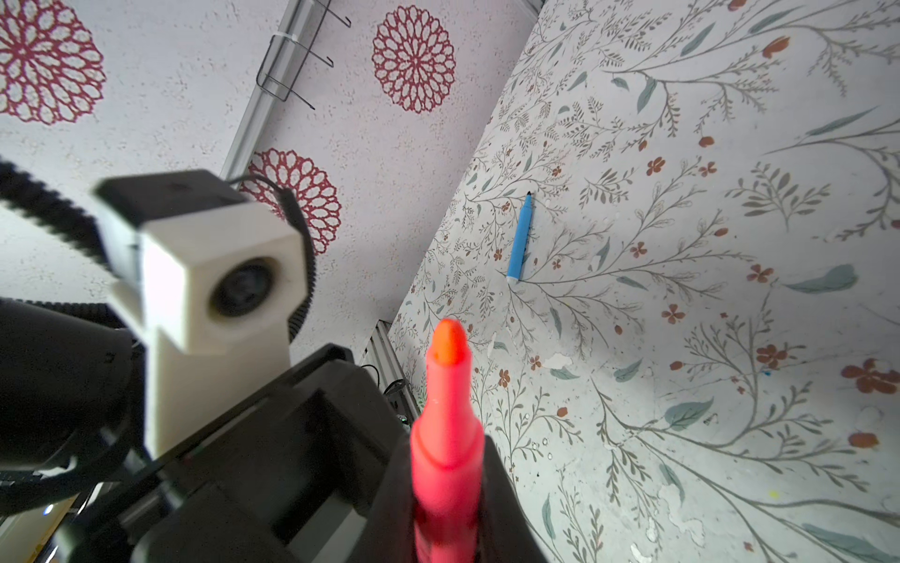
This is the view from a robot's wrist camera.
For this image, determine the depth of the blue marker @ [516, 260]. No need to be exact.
Around 39 centimetres.
